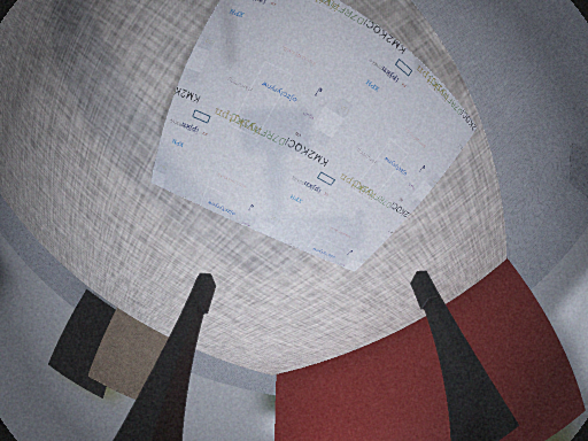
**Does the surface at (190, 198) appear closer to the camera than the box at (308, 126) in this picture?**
no

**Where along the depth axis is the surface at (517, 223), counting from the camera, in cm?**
125.2 centimeters

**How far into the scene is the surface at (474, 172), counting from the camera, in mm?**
220 millimeters

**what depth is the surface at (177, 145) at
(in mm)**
159 millimeters

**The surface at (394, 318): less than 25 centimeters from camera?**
no

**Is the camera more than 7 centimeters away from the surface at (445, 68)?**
yes

